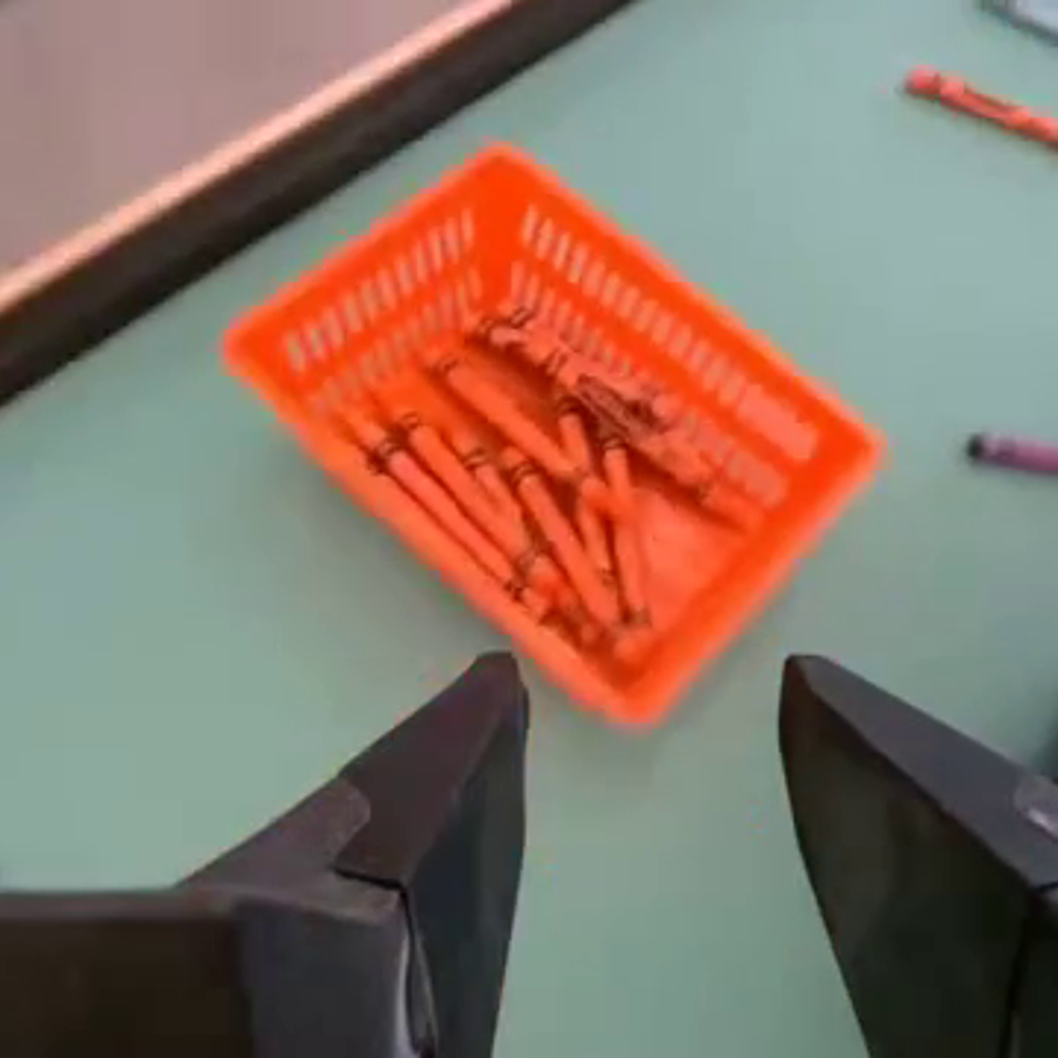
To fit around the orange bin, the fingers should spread 15.6 cm.
